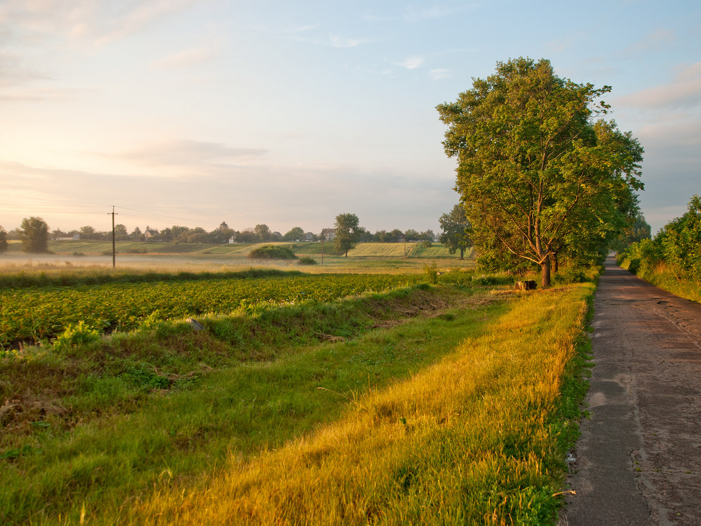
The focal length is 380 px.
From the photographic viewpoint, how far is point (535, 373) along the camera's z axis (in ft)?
23.1

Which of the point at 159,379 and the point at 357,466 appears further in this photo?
the point at 159,379

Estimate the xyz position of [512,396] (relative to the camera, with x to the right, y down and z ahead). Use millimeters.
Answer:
(2580, 2123, 5905)

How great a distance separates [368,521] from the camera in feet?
10.8

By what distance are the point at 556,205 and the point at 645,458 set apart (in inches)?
805

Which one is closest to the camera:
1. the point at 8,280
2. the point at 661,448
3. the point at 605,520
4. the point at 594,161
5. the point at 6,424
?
the point at 605,520

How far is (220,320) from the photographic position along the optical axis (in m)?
11.9

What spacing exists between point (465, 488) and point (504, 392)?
287 cm

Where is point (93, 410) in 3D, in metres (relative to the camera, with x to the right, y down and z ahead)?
(-4.59, 2.65, 6.86)

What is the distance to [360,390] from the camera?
8.60 meters

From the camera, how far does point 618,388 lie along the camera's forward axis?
7.22 m

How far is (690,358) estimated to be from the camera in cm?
911

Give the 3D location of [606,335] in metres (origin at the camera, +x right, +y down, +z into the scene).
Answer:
(8.53, 2.43, 12.25)

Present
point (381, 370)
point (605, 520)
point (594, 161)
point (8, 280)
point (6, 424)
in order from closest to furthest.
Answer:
1. point (605, 520)
2. point (6, 424)
3. point (381, 370)
4. point (594, 161)
5. point (8, 280)

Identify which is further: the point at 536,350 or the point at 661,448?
the point at 536,350

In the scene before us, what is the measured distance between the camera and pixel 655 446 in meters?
4.81

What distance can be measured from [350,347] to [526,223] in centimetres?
2119

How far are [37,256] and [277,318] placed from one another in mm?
69976

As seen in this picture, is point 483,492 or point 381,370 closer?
point 483,492

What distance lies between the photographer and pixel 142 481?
4726mm

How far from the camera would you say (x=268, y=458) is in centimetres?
500

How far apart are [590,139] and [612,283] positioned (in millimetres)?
15782

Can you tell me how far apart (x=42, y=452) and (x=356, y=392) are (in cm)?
534
